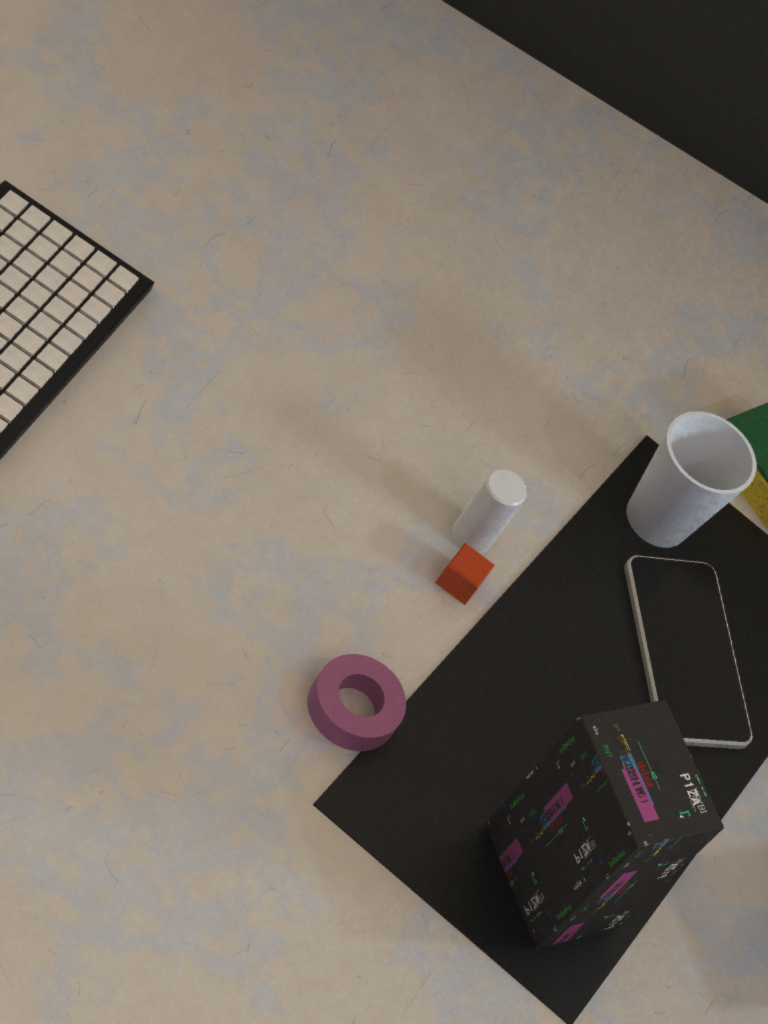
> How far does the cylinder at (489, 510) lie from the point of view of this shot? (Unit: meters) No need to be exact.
Around 1.7 meters.
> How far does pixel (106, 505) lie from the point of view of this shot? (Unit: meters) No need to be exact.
Around 1.6 meters.
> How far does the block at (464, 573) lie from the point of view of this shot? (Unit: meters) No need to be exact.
Around 1.7 meters.
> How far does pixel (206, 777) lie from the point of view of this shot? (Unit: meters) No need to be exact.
Around 1.5 meters.
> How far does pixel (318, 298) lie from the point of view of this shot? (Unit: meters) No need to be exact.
Around 1.8 meters.
